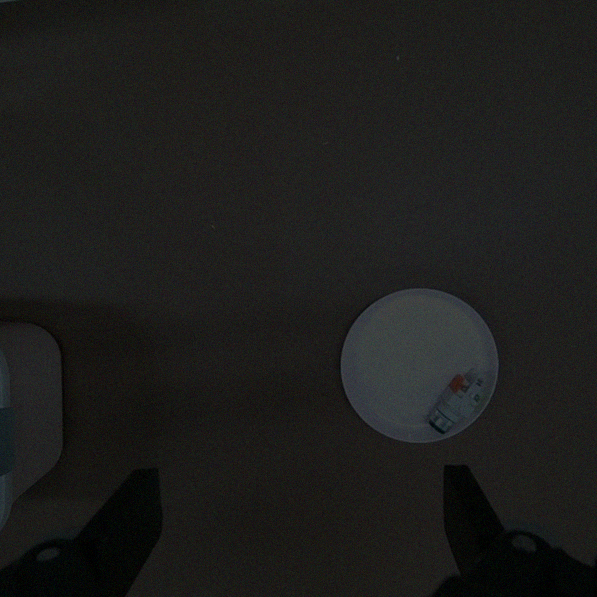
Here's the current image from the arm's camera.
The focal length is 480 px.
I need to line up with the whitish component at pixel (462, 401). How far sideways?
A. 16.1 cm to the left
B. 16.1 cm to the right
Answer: B
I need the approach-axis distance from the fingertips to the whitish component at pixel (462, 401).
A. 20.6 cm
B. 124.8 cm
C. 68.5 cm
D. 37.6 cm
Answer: D
